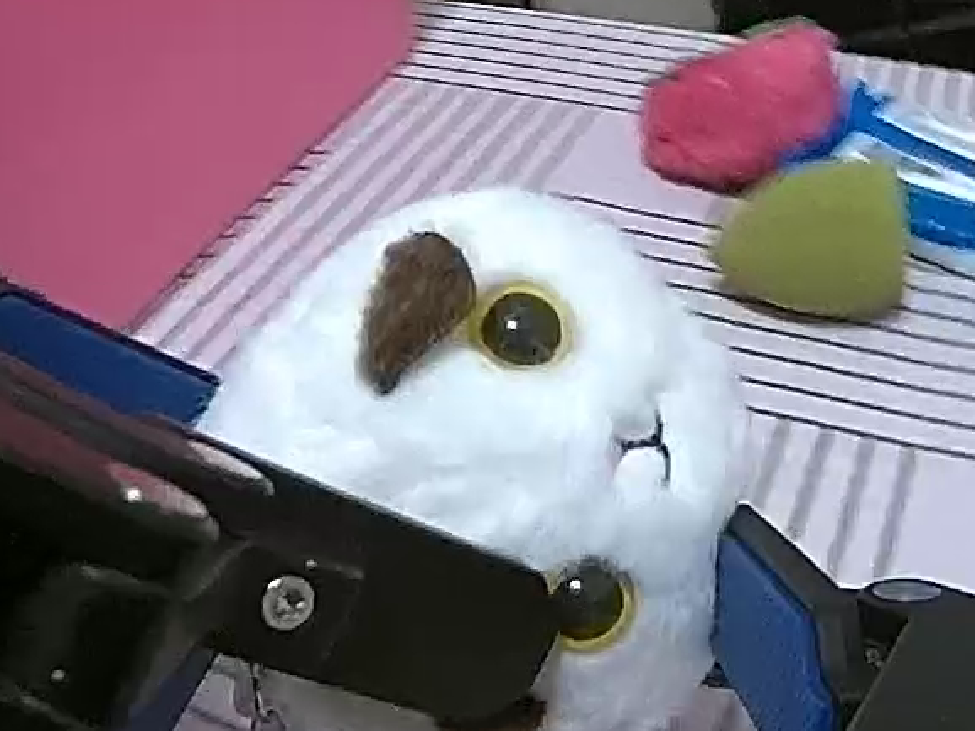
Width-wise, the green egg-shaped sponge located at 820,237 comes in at 0.049 metres.
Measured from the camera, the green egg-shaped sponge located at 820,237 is 0.305 metres away.
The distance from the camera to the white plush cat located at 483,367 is 0.131 metres.
